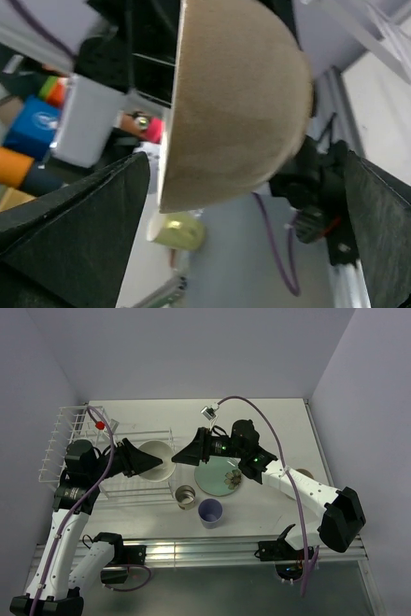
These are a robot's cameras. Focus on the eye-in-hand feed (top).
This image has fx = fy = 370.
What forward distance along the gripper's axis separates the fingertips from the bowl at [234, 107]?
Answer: About 0.007 metres, forward only.
